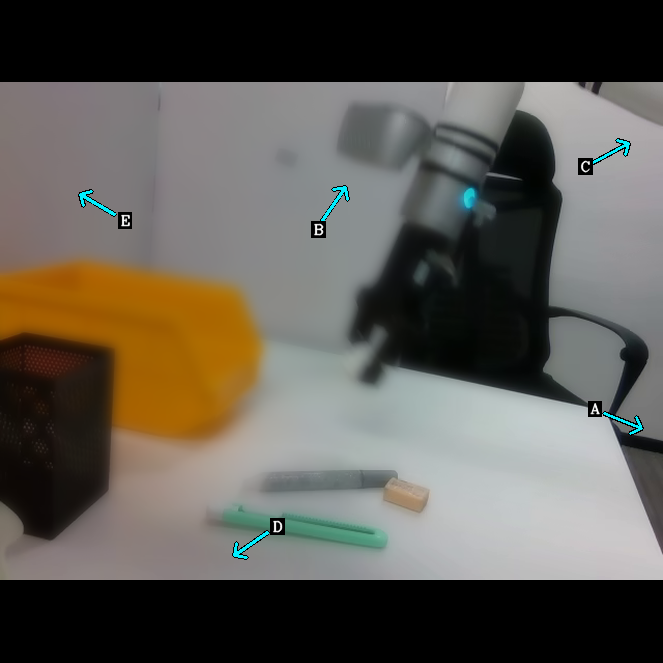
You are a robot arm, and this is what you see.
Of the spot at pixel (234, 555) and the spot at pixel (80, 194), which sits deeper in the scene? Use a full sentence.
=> For the spot at pixel (234, 555) versus the spot at pixel (80, 194), the deeper object is the spot at pixel (80, 194).
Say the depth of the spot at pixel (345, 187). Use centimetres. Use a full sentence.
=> In this image, the depth of the spot at pixel (345, 187) is roughly 86.8 cm.
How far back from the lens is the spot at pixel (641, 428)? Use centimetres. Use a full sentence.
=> The spot at pixel (641, 428) lies at roughly 252.5 cm from the camera.
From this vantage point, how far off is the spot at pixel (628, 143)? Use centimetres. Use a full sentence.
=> Along the camera's viewing axis, the spot at pixel (628, 143) is 219.8 cm out.
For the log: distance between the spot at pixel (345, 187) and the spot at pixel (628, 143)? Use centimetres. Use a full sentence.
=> The straight-line distance between the spot at pixel (345, 187) and the spot at pixel (628, 143) is 173.5 cm.
